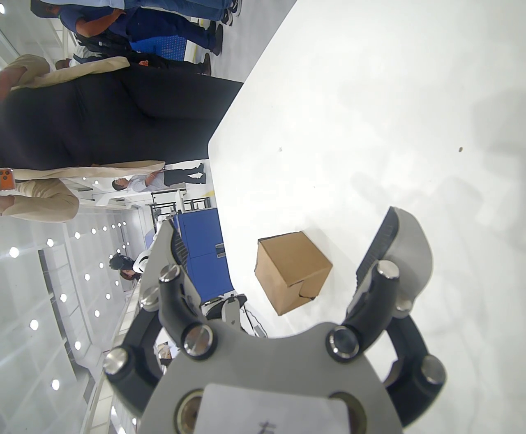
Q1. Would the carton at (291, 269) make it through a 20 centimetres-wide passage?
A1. Yes.

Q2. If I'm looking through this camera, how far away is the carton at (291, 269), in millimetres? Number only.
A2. 264

